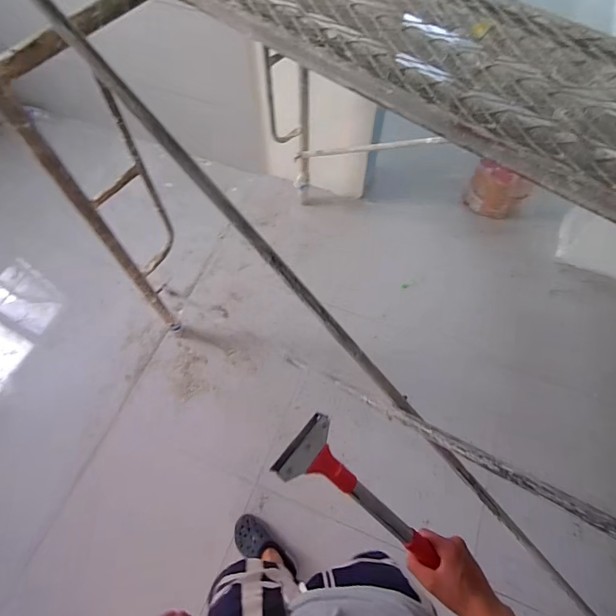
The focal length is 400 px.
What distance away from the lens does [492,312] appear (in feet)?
6.945

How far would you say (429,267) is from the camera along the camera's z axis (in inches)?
89.64

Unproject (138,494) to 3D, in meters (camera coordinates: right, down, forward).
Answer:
(-0.698, 0.767, 1.649)

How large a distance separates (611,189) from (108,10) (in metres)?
0.987

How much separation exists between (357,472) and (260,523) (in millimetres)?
430

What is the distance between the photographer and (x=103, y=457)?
1663 millimetres

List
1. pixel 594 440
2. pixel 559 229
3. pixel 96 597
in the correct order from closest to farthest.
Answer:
pixel 96 597 → pixel 594 440 → pixel 559 229

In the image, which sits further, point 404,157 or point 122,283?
point 404,157

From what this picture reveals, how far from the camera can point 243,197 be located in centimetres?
210.1

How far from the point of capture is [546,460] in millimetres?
1880

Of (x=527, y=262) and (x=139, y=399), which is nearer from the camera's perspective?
(x=139, y=399)

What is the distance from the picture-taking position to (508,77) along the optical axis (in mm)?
749

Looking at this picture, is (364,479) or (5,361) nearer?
(364,479)

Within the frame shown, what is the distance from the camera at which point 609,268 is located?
6.134 ft

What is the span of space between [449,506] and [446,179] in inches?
60.93

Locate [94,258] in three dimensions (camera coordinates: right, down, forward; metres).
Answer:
(-1.012, -0.234, 1.904)

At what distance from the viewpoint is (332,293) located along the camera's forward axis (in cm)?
219.3

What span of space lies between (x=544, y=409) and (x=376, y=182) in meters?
1.453

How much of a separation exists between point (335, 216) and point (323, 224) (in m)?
0.078

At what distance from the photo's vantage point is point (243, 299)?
1.877 m

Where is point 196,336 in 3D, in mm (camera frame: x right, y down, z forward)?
(-507, 129, 1823)

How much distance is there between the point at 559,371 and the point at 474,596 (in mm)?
1696

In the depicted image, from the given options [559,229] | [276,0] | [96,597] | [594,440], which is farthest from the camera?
[559,229]
